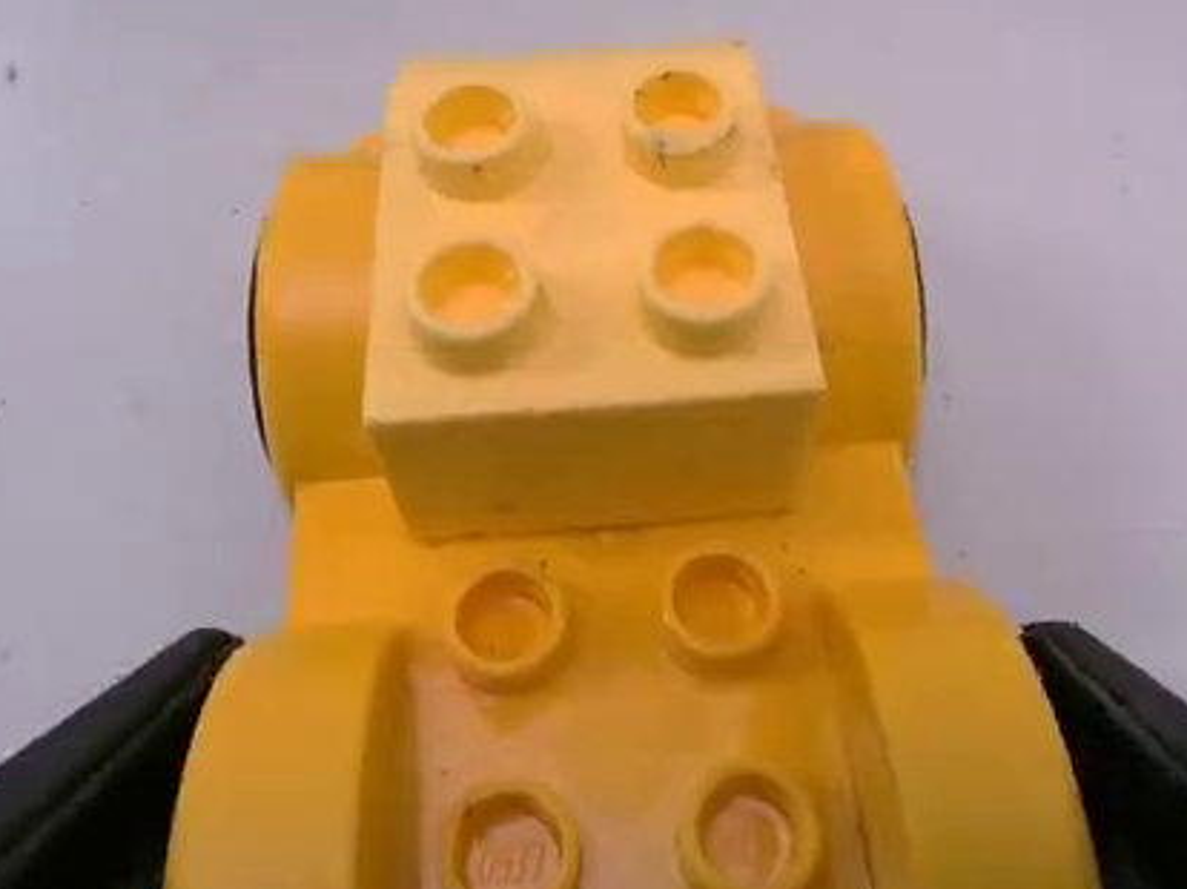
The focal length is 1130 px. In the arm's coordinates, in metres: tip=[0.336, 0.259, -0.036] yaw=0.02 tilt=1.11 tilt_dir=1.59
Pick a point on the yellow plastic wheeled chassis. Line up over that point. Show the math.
Yellow plastic wheeled chassis: at (623, 546)
Where the gripper would land: (636, 692)
Error right in the image: about -0.001 m
Error up in the image: about 0.005 m
Image right, in the arm's axes = (cos(yaw), sin(yaw)) = (cos(0.02), sin(0.02)) = (1.000, 0.020)
Image up, in the arm's axes = (-sin(yaw), cos(yaw)) = (-0.020, 1.000)
Move = error right * image right + error up * image up = -0.001 * (1.000, 0.020) + 0.005 * (-0.020, 1.000) = (-0.001, 0.005) m
Goal = tip + move = (0.336, 0.259) + (-0.001, 0.005) = (0.335, 0.264) m
Distance to move = sqrt((-0.001)^2 + 0.005^2) = 0.005 m
Lined up before moving (within 0.02 m)? 0.005 < 0.02, so yes
